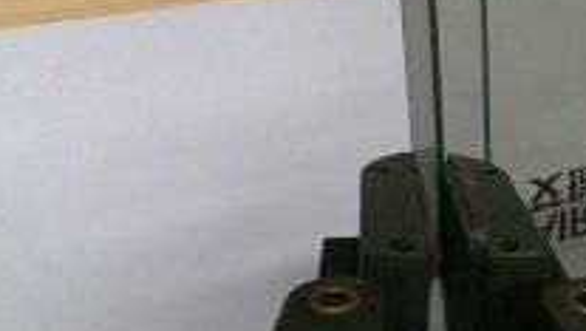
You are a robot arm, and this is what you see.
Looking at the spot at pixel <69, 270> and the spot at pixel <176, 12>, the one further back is the spot at pixel <176, 12>.
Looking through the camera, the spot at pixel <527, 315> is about 0.077m away.
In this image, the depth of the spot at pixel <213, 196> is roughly 0.169m.
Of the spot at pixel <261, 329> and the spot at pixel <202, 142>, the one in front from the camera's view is the spot at pixel <261, 329>.
